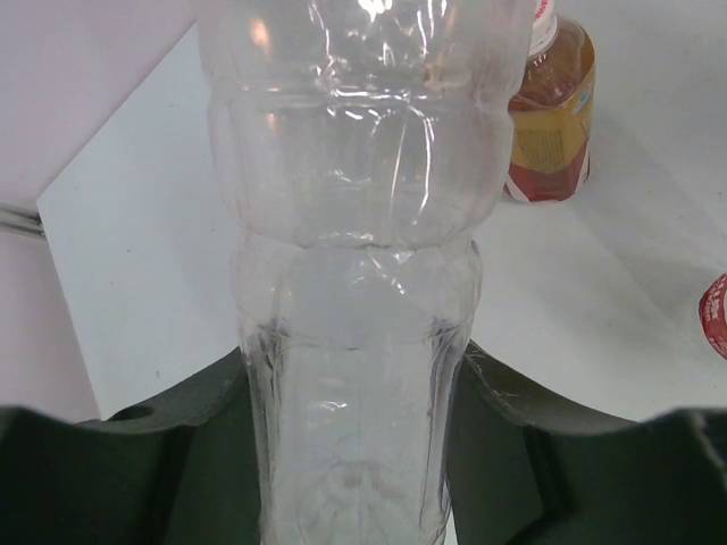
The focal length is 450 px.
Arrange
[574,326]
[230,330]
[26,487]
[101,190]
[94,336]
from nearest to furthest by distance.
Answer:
1. [26,487]
2. [574,326]
3. [230,330]
4. [94,336]
5. [101,190]

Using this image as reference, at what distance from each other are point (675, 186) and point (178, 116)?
1.804 feet

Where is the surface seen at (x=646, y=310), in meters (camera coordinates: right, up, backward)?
(0.202, -0.025, -0.318)

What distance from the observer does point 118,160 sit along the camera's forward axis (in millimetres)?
605

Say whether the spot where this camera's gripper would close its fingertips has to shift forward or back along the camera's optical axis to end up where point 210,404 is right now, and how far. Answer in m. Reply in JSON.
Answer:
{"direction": "back", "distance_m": 0.068}

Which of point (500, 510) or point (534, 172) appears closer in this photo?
point (500, 510)

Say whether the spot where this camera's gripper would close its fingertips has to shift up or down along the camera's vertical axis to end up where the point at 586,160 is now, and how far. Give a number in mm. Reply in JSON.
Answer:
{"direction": "up", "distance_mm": 101}

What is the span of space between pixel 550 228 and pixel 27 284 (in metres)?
0.69

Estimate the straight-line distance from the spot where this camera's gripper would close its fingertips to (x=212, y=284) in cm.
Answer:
38.5

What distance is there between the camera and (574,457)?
5.0 cm

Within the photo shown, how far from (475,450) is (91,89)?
69.7 centimetres

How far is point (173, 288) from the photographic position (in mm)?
519

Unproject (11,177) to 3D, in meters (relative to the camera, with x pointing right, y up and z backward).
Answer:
(-0.510, 0.141, -0.630)

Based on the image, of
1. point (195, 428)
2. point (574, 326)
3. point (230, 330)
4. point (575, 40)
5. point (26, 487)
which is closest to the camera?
point (26, 487)

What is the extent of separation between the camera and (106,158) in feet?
2.03

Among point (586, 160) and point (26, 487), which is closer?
point (26, 487)

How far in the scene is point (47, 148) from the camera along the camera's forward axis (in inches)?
24.55

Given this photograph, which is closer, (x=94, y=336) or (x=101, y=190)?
(x=94, y=336)

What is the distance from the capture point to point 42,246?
689mm

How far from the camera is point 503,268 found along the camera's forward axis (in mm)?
366

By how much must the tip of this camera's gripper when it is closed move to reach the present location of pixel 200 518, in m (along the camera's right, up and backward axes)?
(-0.026, -0.023, 0.076)

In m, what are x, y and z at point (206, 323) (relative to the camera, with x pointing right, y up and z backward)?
(-0.178, -0.052, -0.489)

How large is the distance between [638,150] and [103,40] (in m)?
0.61

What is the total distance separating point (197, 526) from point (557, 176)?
30.7cm

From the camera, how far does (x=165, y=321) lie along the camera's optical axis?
0.52m

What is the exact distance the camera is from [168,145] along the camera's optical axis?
22.37 inches

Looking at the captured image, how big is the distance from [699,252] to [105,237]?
2.128 feet
